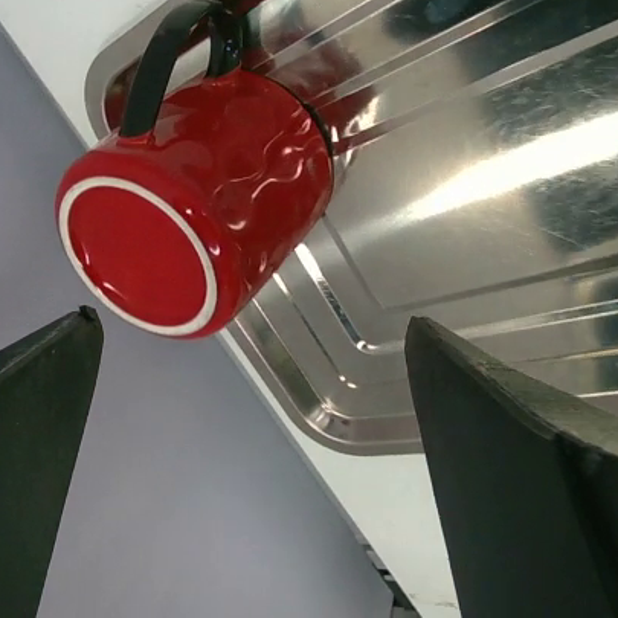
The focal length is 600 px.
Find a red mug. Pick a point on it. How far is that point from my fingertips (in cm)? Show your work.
Where the fingertips would meet: at (249, 327), depth ≈ 14.9 cm
Red mug: at (197, 214), depth ≈ 19.6 cm
Forward = object depth - fingertip depth = 19.6 - 14.9 = 4.7 cm
Right of the fingertips ≈ -1.9 cm
Down from the fingertips ≈ -3.2 cm
Distance = √(forward² + right² + down²) = √(4.7² + (-1.9)² + (-3.2)²) = 6.0 cm
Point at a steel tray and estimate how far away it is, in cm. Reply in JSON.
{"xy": [548, 115], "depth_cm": 21.4}
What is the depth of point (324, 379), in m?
0.342
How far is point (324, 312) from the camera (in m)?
0.314
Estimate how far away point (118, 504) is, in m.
0.332
